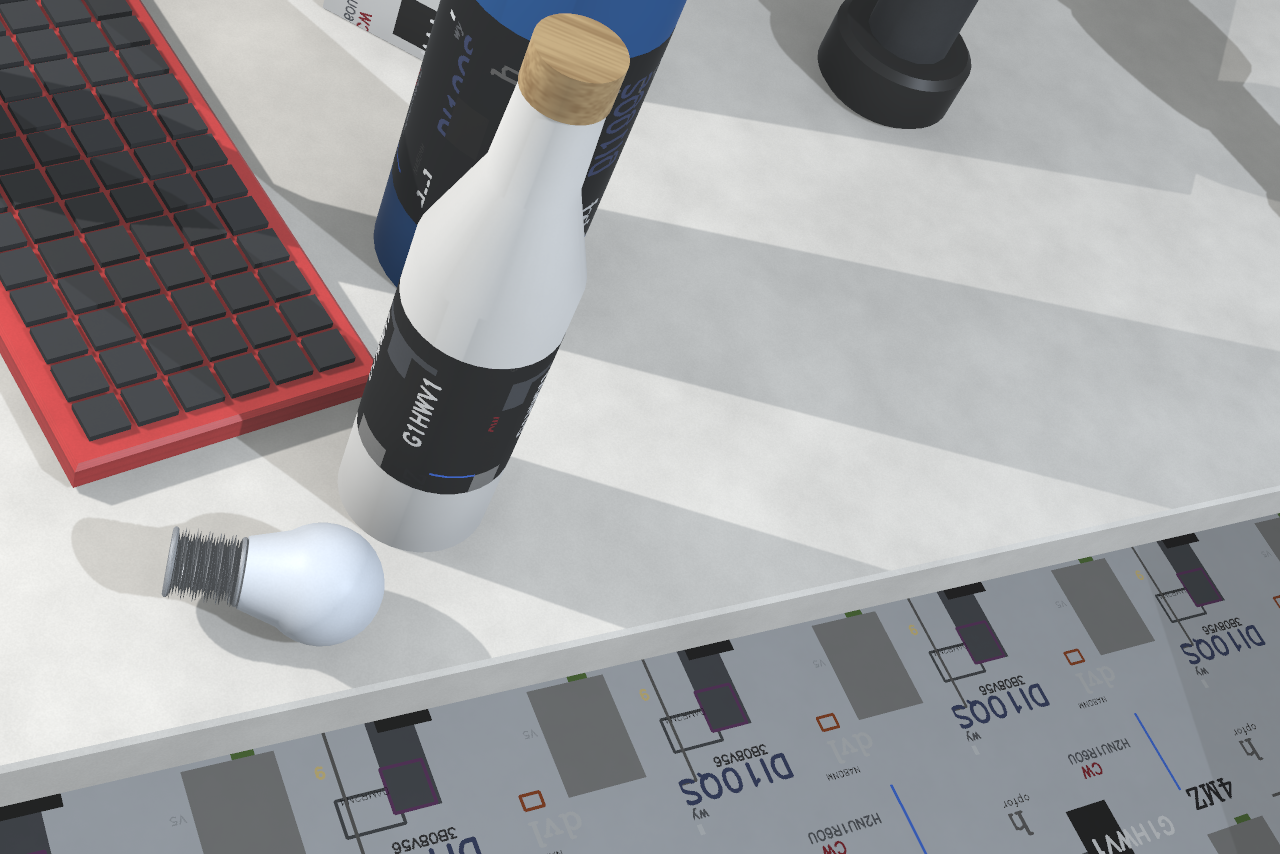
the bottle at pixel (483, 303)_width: 6 cm.
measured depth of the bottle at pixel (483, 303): 55 cm.
